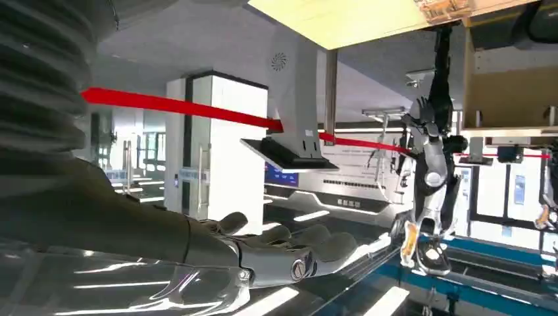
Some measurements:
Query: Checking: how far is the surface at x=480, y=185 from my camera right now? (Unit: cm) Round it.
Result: 666cm
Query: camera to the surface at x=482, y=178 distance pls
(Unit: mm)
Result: 6618mm
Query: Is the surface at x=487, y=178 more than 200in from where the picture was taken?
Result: yep
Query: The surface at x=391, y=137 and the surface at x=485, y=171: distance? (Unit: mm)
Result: 2269mm
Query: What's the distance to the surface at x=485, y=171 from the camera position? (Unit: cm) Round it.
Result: 659cm
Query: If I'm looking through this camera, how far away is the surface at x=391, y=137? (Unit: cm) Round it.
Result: 692cm
